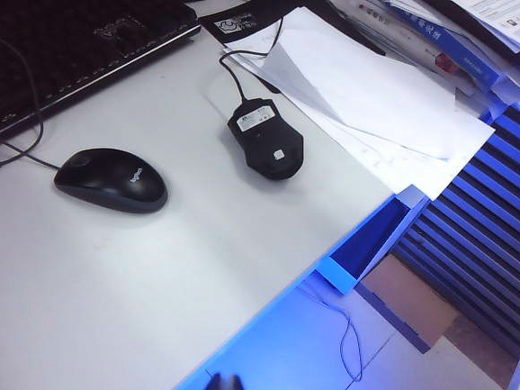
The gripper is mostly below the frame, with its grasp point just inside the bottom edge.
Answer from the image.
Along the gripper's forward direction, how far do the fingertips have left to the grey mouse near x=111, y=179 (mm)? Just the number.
301

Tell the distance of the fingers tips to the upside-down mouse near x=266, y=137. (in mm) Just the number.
395

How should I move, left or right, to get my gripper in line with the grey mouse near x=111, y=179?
left

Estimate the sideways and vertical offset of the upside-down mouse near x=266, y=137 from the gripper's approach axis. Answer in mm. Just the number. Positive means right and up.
6, -67

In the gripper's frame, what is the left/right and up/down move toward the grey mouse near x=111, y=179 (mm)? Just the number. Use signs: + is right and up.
-145, -82

